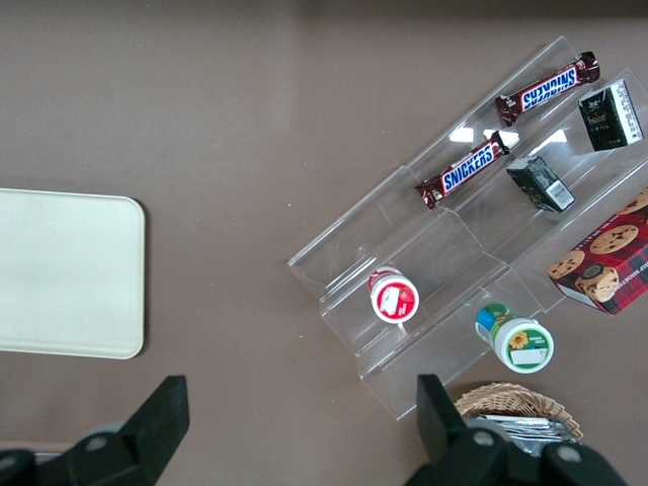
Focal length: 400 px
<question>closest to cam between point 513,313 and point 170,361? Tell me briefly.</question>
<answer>It's point 513,313.</answer>
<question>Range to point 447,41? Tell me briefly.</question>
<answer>Around 570 millimetres.</answer>
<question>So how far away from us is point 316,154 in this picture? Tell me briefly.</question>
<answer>Close to 594 millimetres.</answer>
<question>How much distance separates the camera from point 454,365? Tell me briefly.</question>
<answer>Roughly 531 millimetres.</answer>
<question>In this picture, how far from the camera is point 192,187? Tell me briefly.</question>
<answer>Close to 608 millimetres.</answer>
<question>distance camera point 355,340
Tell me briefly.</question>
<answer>Roughly 602 millimetres from the viewpoint.</answer>
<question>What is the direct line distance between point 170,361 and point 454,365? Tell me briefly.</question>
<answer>It's about 433 millimetres.</answer>
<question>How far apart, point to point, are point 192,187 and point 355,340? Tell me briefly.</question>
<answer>It's about 337 millimetres.</answer>
